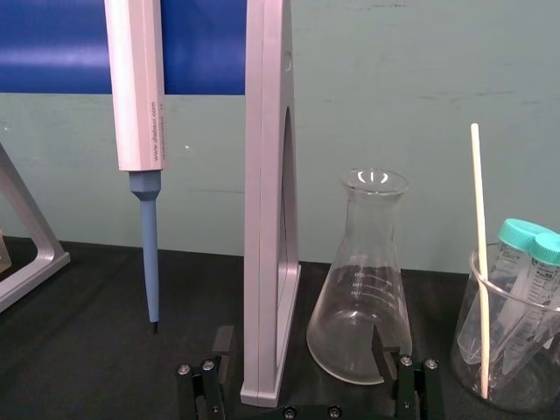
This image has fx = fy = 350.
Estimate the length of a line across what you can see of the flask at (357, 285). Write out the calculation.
Real size ≈ 15.5 cm
Endpoints: (354, 170), (360, 384)
Size in pixels = √((360 - 354)² + (384 - 170)²) = 214 px
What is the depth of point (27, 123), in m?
0.691
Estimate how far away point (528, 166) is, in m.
0.556
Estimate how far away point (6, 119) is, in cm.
69.4
